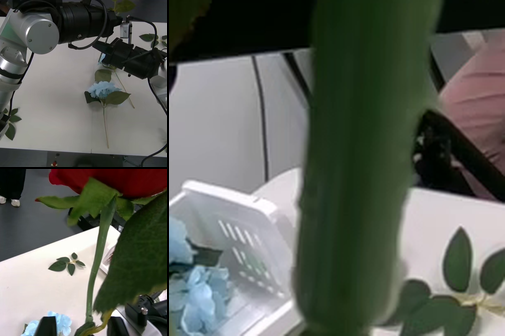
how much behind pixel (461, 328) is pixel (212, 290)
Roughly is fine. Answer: Seen from the camera, pixel (212, 290) lies further off than pixel (461, 328) by about 0.17 m.
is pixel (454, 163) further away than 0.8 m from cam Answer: yes
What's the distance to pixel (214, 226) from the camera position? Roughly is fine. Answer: The z-distance from the camera to pixel (214, 226) is 0.77 m.
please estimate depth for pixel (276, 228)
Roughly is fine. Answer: The camera is separated from pixel (276, 228) by 0.61 m.
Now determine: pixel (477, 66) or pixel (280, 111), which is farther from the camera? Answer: Seen from the camera, of pixel (477, 66) and pixel (280, 111) the further one is pixel (280, 111).
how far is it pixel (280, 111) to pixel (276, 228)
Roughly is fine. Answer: The direct distance between pixel (280, 111) and pixel (276, 228) works out to 2.14 m.
